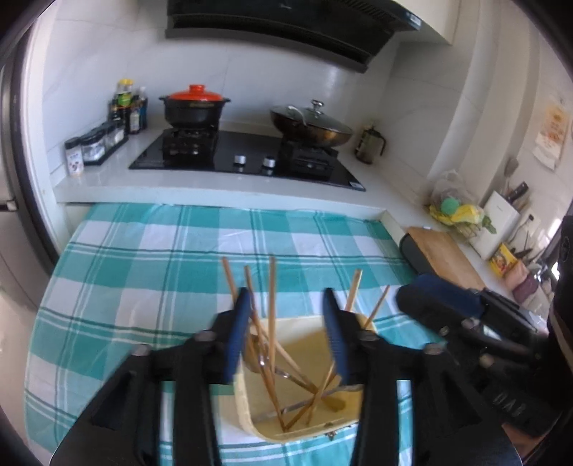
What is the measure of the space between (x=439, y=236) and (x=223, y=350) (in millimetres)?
709

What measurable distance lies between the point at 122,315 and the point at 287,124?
67.1 centimetres

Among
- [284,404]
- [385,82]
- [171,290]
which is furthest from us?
[385,82]

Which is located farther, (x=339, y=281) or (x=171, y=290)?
(x=339, y=281)

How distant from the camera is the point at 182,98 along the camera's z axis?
52.2cm

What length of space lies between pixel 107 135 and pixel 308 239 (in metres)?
0.733

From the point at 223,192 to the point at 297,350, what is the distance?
0.396 m

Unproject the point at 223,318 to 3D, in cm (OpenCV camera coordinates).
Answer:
(-2.8, 3.7, 9.4)

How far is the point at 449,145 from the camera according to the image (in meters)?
0.618

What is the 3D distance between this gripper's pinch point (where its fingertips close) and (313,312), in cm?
27.2

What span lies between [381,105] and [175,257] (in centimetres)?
114.6

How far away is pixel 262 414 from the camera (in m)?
0.216

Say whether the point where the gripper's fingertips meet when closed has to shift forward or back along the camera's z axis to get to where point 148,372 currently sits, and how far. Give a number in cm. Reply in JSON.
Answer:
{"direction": "back", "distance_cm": 7.5}

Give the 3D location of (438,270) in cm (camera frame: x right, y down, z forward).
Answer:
(37.4, 8.1, 44.2)

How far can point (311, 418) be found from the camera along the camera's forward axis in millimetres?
219

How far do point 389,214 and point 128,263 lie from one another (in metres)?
0.700

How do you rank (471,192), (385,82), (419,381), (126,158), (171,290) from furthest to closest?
(385,82) → (471,192) → (126,158) → (171,290) → (419,381)

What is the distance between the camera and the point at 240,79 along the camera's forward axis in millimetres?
780

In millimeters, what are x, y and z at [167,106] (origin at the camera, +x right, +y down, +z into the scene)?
(-378, -420, 547)

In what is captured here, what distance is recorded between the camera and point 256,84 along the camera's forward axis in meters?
0.813

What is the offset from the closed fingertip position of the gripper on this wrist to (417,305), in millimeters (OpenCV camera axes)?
(75, 4, -26)

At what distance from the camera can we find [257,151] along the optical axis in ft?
2.437

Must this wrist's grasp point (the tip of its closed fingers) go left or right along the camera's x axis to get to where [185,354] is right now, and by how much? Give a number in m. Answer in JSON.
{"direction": "left", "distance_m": 0.035}

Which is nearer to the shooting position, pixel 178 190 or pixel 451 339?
pixel 451 339

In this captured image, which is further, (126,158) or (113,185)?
(126,158)

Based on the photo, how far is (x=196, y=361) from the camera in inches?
2.47

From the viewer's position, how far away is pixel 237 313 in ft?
0.329
